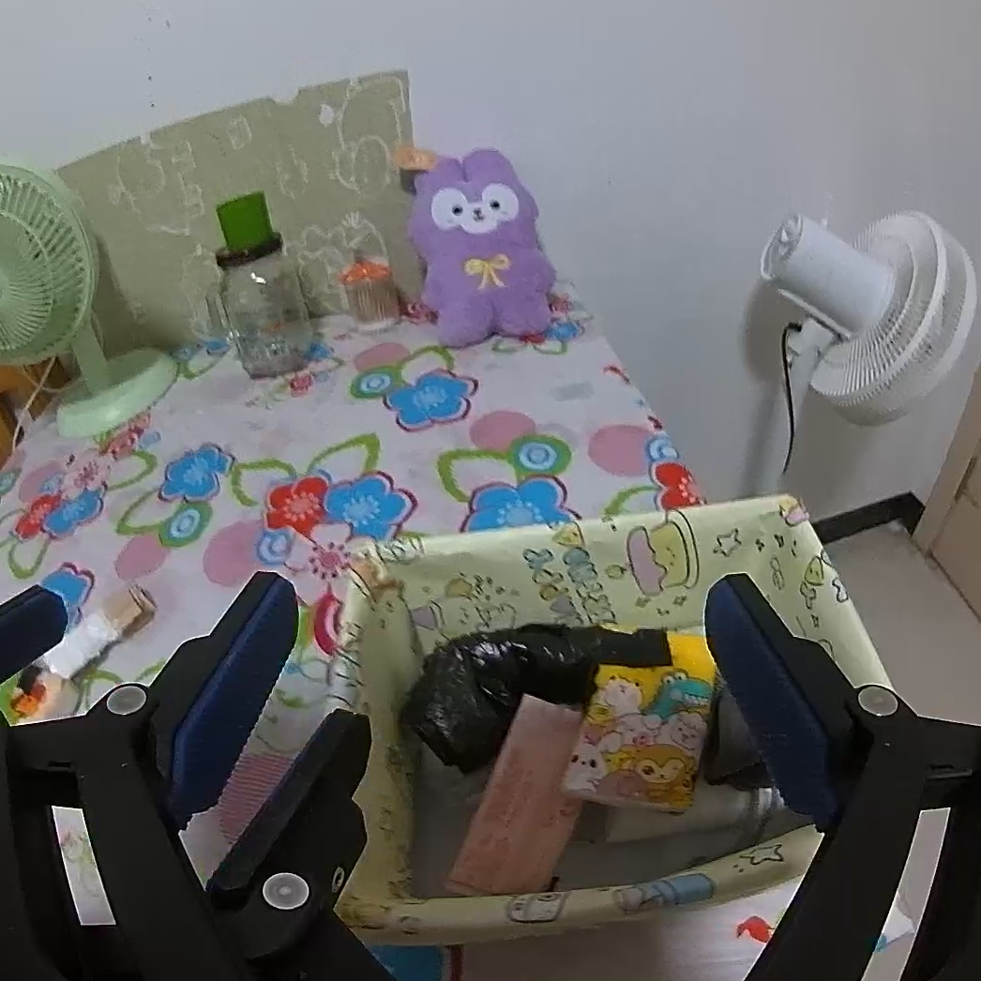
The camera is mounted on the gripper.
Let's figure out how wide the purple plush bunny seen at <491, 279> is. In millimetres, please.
119mm
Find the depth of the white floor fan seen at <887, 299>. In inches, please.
22.1in
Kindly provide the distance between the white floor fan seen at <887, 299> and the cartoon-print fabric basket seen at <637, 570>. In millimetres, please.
553mm
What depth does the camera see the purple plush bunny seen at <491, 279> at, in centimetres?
55.5cm
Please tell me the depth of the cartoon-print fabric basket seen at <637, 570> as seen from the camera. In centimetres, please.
24.3cm
